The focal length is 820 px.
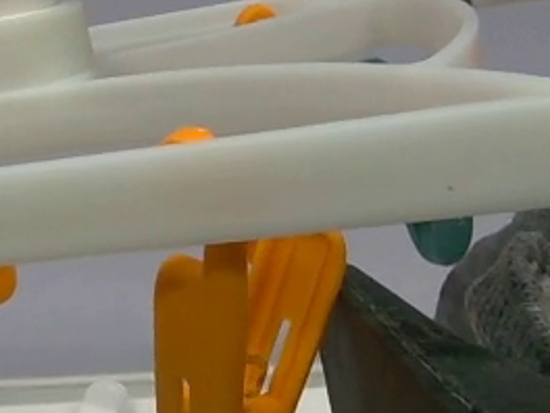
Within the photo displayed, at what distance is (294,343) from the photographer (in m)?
0.134

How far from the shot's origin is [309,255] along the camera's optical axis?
13.0 cm

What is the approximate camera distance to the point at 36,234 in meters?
0.103

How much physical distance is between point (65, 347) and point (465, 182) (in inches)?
22.27

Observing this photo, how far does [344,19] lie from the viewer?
18.3 cm

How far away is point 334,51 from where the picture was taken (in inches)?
7.17

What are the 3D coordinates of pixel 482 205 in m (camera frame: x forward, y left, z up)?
(0.102, -0.024, 0.000)

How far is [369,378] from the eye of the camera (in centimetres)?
11.2

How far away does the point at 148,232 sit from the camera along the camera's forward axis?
10.3 cm

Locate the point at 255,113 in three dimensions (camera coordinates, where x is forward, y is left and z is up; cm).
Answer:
(13.6, 0.4, 1.5)

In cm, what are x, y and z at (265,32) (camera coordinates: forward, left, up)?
(18.1, 0.2, 3.8)

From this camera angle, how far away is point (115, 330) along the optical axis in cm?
61.7

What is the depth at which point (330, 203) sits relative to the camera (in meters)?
0.102
